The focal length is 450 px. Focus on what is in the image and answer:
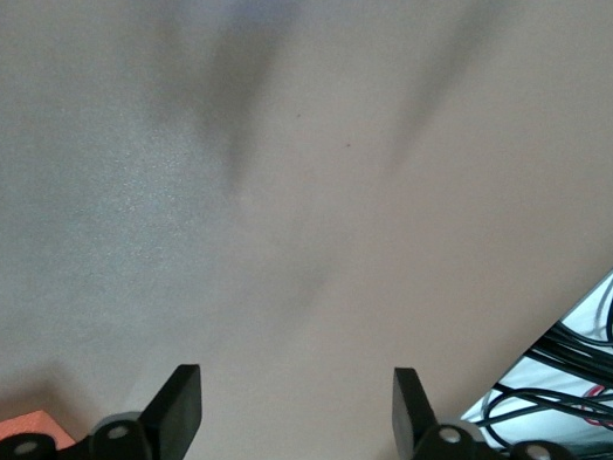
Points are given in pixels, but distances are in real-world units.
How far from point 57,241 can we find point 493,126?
0.211 metres

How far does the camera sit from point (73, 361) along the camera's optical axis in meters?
0.256

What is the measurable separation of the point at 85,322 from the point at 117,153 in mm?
100

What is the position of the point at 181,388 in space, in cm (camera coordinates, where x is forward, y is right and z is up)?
(13.9, -3.8, -4.8)

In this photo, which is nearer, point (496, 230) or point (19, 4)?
point (19, 4)

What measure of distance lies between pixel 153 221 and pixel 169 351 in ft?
0.285

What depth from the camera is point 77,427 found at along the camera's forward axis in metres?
0.286

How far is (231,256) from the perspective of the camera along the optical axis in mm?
232

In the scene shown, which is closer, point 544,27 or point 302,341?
point 544,27

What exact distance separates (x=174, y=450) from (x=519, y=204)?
201 millimetres

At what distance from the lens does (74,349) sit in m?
0.252

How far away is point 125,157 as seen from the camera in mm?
197

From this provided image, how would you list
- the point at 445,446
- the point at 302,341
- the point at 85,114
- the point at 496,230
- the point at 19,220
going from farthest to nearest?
the point at 302,341
the point at 496,230
the point at 19,220
the point at 85,114
the point at 445,446

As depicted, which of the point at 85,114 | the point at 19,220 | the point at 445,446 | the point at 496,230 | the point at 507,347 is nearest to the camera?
the point at 445,446

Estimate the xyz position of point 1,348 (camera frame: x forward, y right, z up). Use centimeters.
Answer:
(24.5, -16.1, -6.2)

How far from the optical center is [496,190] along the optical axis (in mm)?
231

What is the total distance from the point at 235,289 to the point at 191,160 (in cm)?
7.6

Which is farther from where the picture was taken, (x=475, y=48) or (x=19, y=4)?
(x=475, y=48)

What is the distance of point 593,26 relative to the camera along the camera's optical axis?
191 mm

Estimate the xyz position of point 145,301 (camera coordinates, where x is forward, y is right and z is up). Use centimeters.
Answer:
(24.0, -8.4, -3.7)

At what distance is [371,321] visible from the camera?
270 mm

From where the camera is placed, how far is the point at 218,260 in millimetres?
232

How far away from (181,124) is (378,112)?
85 millimetres
